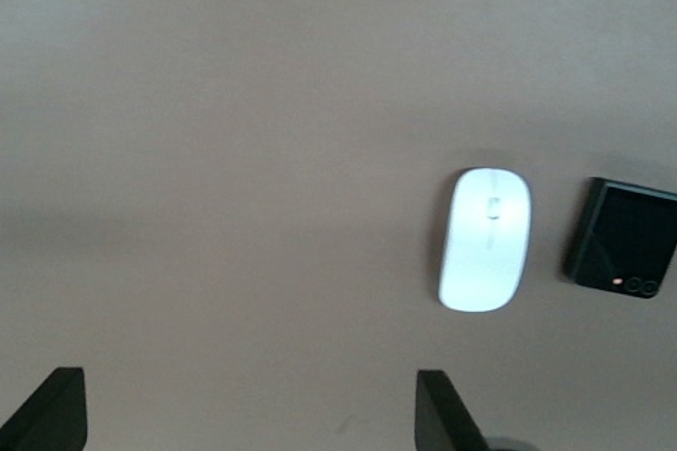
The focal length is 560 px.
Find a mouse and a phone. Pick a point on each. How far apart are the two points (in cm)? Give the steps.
Mouse: pixel (484, 238), depth ≈ 40.3 cm
Phone: pixel (631, 235), depth ≈ 41.6 cm
Offset across the image ≈ 11.5 cm
Depth offset = 41.6 - 40.3 = 1.3 cm
Straight-line distance = sqrt(offset across the image^2 + depth offset^2) = sqrt(11.5^2 + 1.3^2) = 11.6 cm
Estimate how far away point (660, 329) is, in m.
0.451
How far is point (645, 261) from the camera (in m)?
0.420
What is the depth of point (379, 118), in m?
0.406
